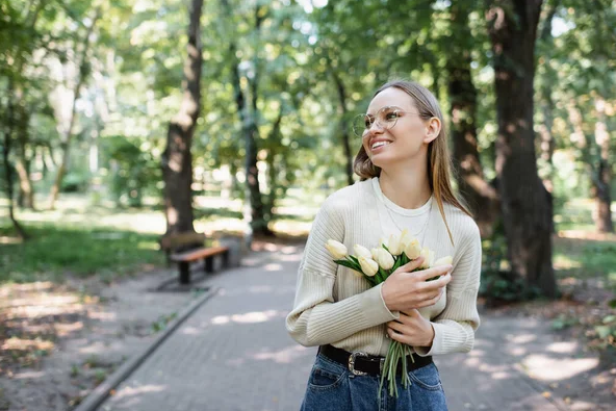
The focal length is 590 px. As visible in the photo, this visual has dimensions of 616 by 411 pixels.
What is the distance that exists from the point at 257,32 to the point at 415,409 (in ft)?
55.7

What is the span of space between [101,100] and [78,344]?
1354 inches

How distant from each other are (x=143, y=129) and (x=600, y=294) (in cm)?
1892

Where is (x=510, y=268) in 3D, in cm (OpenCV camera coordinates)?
(330, 103, 958)

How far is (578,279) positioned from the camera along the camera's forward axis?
39.3ft

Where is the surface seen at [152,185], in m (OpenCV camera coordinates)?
(-6.34, -0.81, 23.95)

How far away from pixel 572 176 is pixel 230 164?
849 inches

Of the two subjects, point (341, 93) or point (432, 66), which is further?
point (341, 93)

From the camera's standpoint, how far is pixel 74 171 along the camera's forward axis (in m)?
50.2

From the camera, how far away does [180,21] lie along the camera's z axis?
62.1 feet

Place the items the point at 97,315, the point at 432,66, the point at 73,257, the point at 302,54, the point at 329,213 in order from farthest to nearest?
the point at 302,54 → the point at 73,257 → the point at 432,66 → the point at 97,315 → the point at 329,213

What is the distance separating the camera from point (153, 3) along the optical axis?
1960 centimetres

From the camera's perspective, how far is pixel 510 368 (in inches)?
248

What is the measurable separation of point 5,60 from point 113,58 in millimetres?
19468

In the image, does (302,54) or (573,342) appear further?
(302,54)

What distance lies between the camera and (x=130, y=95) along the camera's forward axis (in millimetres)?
33213

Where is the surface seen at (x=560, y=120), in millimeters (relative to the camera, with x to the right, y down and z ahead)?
(10754, -3637, 25043)

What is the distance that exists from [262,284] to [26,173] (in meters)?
17.9

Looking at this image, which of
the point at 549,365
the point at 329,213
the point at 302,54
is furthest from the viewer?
the point at 302,54

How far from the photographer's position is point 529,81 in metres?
9.17

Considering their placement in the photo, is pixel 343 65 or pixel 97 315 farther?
pixel 343 65

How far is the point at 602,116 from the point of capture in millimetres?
19856

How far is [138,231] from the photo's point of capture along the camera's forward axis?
2208 centimetres
